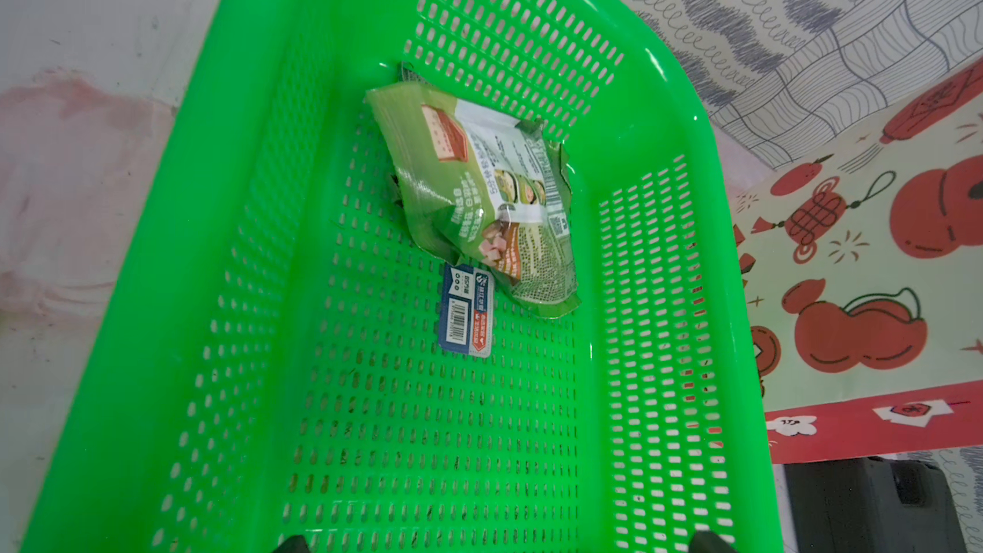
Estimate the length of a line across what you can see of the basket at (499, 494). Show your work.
Real size ≈ 27.0 cm
Edge pixels: (96, 343), (752, 343)
Apparent size = 752 - 96 = 656 px
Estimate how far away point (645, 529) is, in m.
0.229
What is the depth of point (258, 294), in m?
0.147
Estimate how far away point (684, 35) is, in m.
0.447
